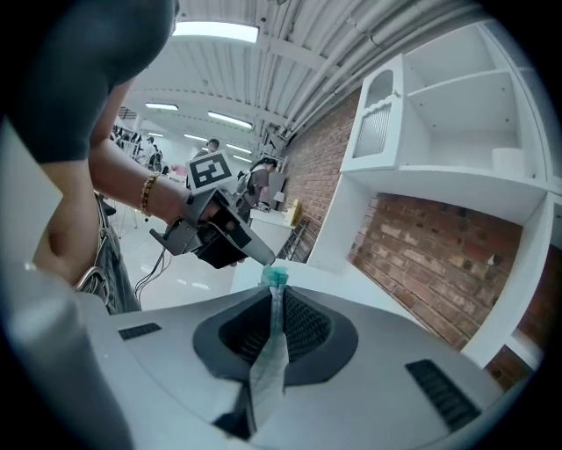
How long would a straight line from point (219, 280) to point (314, 279) be, in meters? Answer in JSON.
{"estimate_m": 1.16}
How long would a straight line from point (305, 118) to point (179, 215) be, in meters? Answer in JSON.
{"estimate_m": 2.62}
How long would a straight line from point (237, 145) to point (257, 112) be, in meters? Answer in JSON.
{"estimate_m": 1.72}
